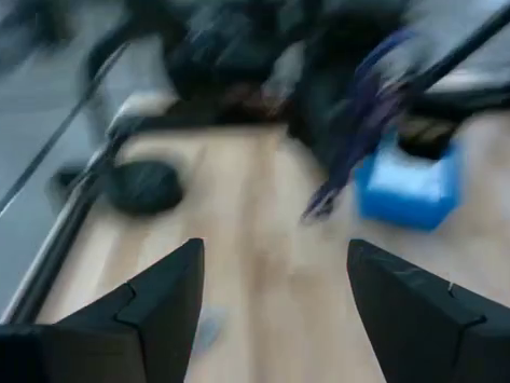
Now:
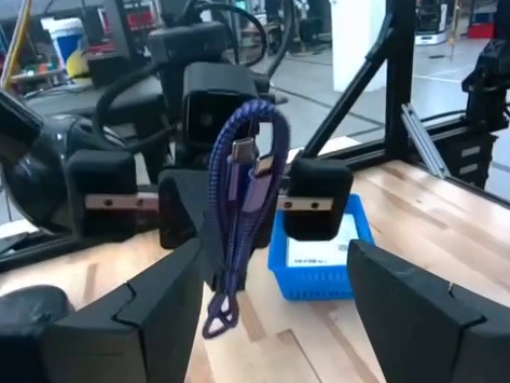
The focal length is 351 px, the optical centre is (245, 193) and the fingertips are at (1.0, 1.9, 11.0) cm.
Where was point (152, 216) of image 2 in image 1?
[283, 110]
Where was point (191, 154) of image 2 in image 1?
[326, 60]
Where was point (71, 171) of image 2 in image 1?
[216, 69]
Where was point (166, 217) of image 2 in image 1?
[294, 113]
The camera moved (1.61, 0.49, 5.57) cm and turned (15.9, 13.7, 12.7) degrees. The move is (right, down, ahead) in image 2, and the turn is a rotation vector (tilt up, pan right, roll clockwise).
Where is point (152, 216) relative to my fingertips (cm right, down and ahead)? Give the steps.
Match in image 1: (283, 110)
Lens distortion: small
Without the rotation = (283, 110) rotated by (-15.9, -13.7, -12.7) degrees = (191, 211)
Parallax in x = 191 - 152 = 39 px
Pixels from centre = 191 - 245 = -54 px
Depth = (focal length * move right - pixels from centre * move ahead) / parallax = (351 * 1.61 - (-54) * 5.57) / 39 = (565.11 - (-300.78)) / 39 = 865.89 / 39 = 22.2 cm
Right of the camera = (x - centre x) * depth / focal length = (152 - 245) * 22.2 / 351 = -5.9 cm
Down from the camera = (y - centre y) * depth / focal length = (216 - 193) * 22.2 / 351 = 1.5 cm
From the fingertips = (right, down, depth) - fingertips = (-5.9, 1.5, 22.2) - (1.0, 1.9, 11.0) = (-6.9, -0.4, 11.2) cm
Between the fingers? no
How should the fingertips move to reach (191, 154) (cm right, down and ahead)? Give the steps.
Match in image 1: (326, 60)
Lens distortion: small
Without the rotation = (326, 60) rotated by (-15.9, -13.7, -12.7) degrees = (220, 160)
Parallax in x = 220 - 191 = 29 px
Pixels from centre = 220 - 245 = -25 px
Depth = (focal length * move right - pixels from centre * move ahead) / parallax = (351 * 1.61 - (-25) * 5.57) / 29 = (565.11 - (-139.25)) / 29 = 704.36 / 29 = 24.3 cm
Right of the camera = (x - centre x) * depth / focal length = (191 - 245) * 24.3 / 351 = -3.7 cm
Down from the camera = (y - centre y) * depth / focal length = (154 - 193) * 24.3 / 351 = -2.7 cm
From the fingertips = (right, down, depth) - fingertips = (-3.7, -2.7, 24.3) - (1.0, 1.9, 11.0) = (-4.7, -4.6, 13.3) cm
Between the fingers? no
